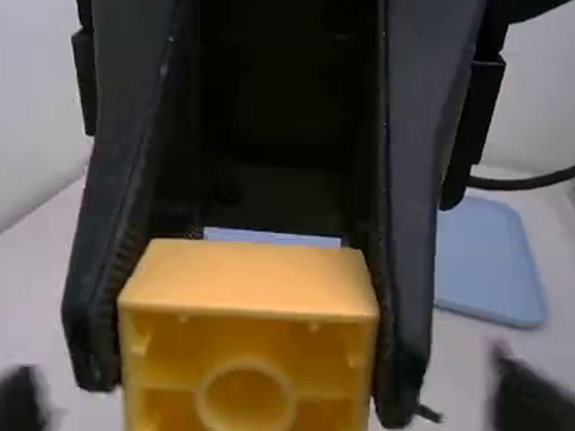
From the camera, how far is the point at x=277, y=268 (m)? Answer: 0.074 m.
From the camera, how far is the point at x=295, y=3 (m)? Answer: 0.115 m.
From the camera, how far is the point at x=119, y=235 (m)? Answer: 0.069 m.
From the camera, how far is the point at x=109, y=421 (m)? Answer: 0.396 m.
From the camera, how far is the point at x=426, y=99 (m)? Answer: 0.085 m.
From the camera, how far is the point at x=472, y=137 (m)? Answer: 0.140 m.
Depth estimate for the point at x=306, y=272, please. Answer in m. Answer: 0.073 m.
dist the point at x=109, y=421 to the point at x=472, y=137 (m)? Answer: 0.354 m.
